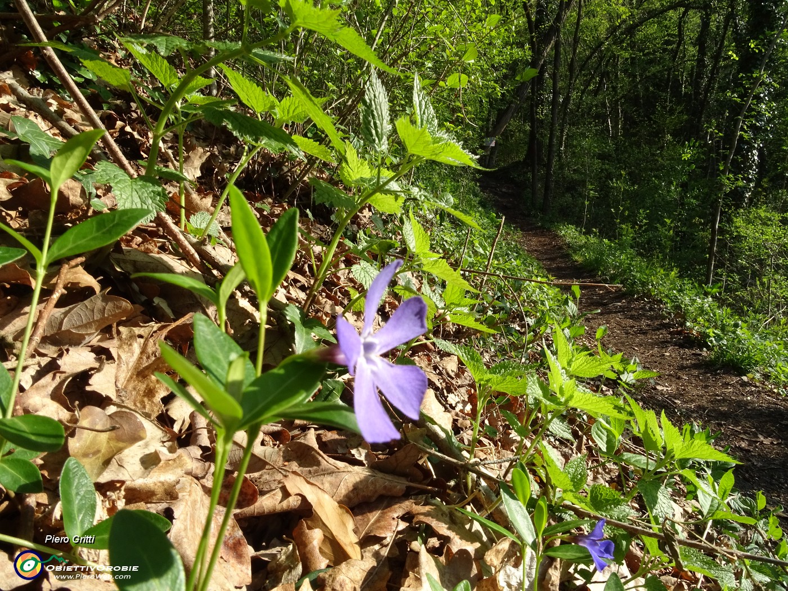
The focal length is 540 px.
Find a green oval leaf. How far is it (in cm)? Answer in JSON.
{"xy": [250, 244], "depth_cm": 12.1}
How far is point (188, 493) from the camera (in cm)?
19.4
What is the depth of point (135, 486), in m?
0.19
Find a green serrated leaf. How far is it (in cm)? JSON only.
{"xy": [253, 130], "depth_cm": 23.0}
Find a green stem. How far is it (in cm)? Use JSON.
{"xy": [33, 305], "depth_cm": 14.6}
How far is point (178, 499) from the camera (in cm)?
19.2
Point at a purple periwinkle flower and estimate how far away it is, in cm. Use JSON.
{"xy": [380, 368], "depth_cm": 12.4}
